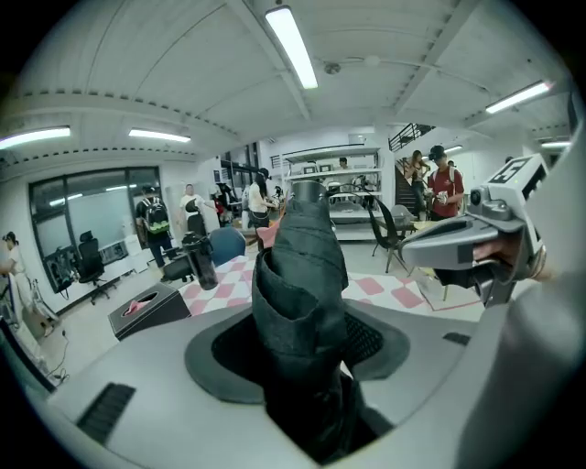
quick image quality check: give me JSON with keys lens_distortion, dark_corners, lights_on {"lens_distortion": "strong fisheye", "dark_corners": true, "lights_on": true}
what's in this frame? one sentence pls A fisheye view of a busy white-walled workshop or lab with several people, chairs and shelving, and a dark wrapped fabric object standing upright in the foreground.
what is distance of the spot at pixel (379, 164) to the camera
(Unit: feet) 7.9
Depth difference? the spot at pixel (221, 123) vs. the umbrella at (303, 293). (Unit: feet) 7.4
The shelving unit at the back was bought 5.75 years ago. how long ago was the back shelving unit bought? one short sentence It was bought 5.75 years ago.
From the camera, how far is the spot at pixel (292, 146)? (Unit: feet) 14.7
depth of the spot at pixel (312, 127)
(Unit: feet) 9.1
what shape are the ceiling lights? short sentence They are long, narrow rectangles.
